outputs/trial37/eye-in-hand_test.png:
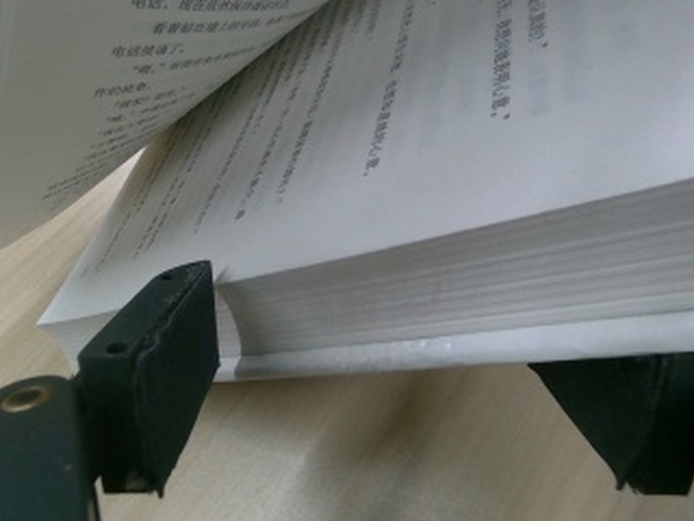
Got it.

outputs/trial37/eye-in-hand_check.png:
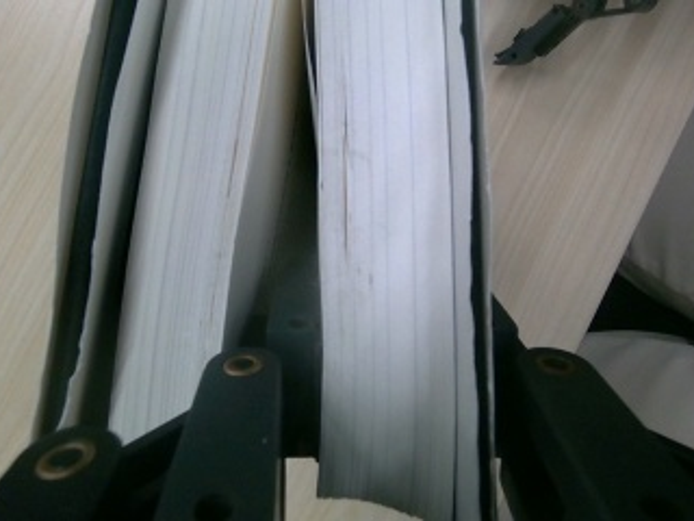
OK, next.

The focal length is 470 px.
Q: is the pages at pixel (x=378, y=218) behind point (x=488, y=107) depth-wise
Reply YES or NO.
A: NO
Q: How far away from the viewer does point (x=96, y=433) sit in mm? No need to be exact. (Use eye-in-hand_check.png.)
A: The camera is 60 millimeters from point (x=96, y=433).
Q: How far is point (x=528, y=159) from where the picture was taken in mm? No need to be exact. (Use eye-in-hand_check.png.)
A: Depth: 268 millimeters.
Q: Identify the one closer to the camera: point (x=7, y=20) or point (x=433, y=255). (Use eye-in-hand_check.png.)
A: Point (x=433, y=255) is in front.
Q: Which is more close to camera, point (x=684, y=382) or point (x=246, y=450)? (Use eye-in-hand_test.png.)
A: Point (x=684, y=382) sits closer.
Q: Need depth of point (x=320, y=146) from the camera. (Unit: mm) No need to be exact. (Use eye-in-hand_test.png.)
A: Maybe 102 millimeters.
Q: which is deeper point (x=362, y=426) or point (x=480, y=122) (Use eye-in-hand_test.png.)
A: Farther: point (x=362, y=426)
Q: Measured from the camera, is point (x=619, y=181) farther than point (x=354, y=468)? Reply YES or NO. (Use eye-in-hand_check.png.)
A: YES
